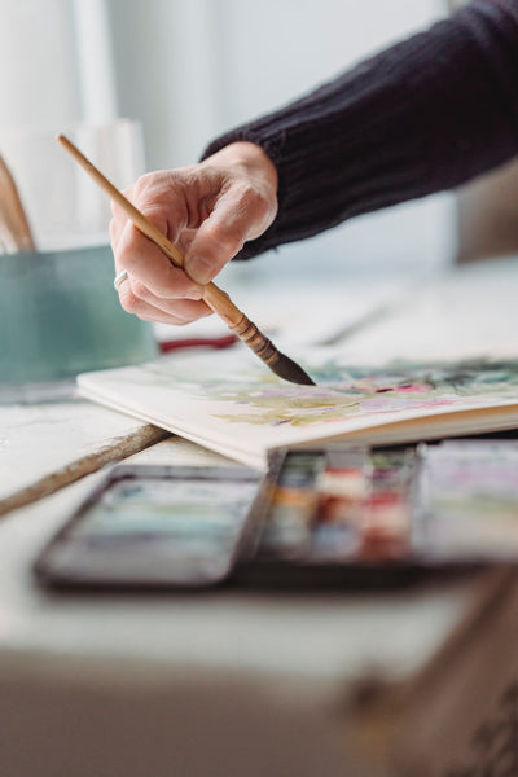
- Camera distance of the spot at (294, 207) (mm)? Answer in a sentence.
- It's roughly 950 mm from the lens.
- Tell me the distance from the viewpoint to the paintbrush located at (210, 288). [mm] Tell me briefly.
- Maybe 769 mm.
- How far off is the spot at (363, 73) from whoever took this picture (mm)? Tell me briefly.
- Estimated at 1034 mm.
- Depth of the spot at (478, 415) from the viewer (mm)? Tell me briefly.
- About 717 mm.
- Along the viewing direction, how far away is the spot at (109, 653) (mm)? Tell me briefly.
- Around 554 mm.
